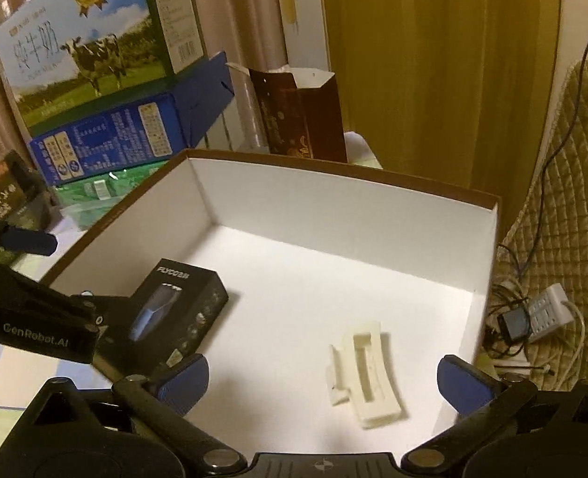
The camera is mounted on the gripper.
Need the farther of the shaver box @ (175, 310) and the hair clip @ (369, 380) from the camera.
The shaver box.
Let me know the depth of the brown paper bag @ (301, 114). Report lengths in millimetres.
Approximately 439 millimeters.
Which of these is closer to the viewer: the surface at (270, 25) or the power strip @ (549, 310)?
The power strip @ (549, 310).
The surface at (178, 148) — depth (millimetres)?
Approximately 426 millimeters.
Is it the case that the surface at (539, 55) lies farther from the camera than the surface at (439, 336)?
Yep.
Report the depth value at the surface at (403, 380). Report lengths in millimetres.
Approximately 266 millimeters.
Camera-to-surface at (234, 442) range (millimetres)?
Approximately 249 millimeters.
